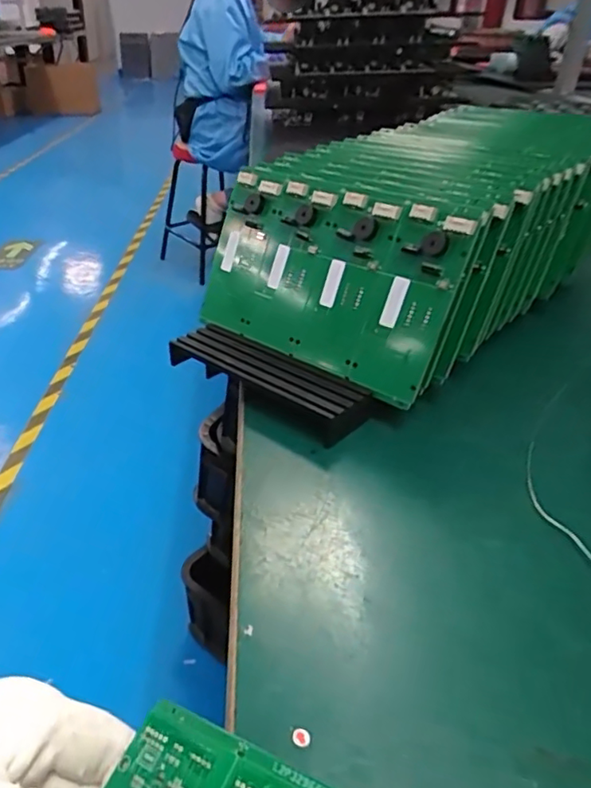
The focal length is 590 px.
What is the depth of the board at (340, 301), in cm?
39.5
